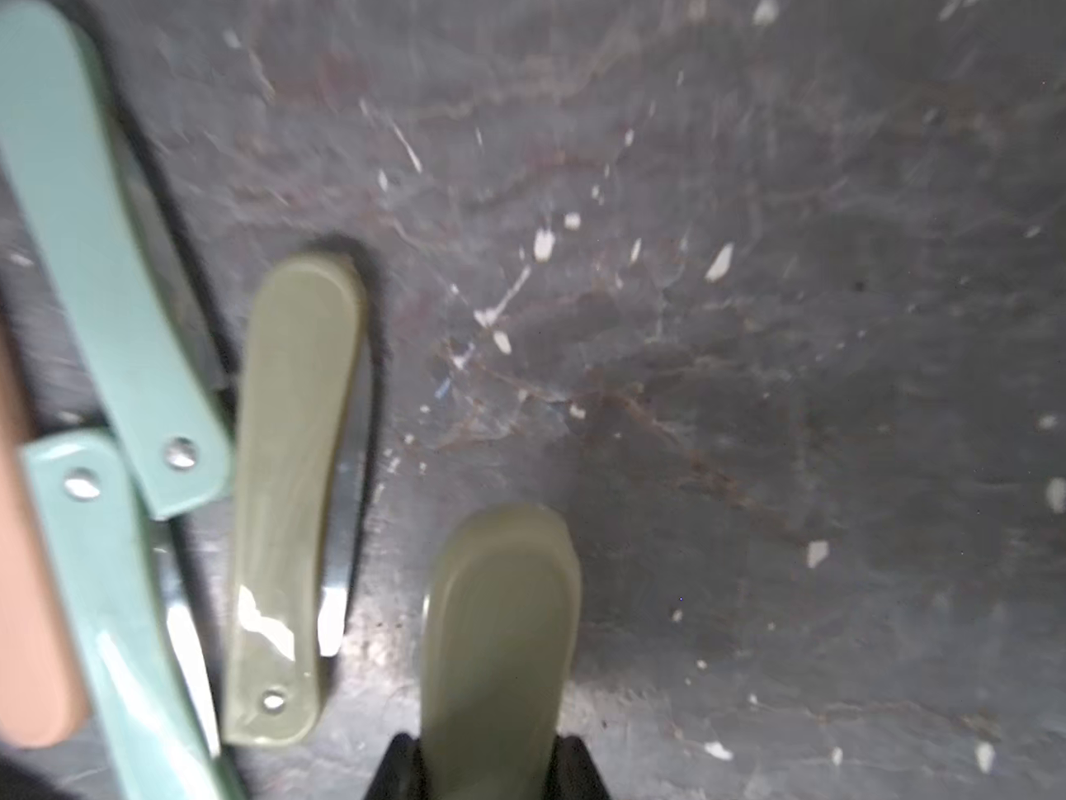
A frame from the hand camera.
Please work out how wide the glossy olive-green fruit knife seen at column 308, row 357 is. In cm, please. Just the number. 2.6
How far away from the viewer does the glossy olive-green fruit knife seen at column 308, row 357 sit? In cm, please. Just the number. 11.3
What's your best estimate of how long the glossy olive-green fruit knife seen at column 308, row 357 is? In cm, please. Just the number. 9.9
